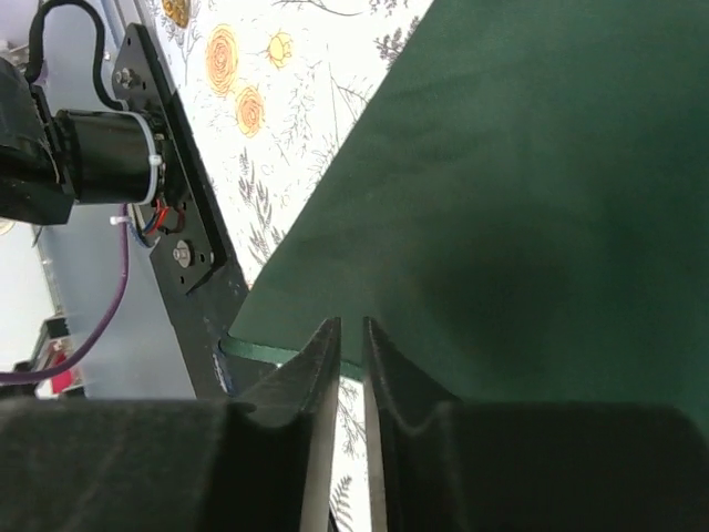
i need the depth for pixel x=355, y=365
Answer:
Close to 192 millimetres.
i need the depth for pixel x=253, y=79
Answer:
Close to 232 millimetres.
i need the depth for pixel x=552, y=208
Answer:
Close to 134 millimetres.
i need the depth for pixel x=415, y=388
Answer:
Close to 86 millimetres.
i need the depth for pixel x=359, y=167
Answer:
Close to 179 millimetres.
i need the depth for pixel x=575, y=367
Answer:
Close to 135 millimetres.
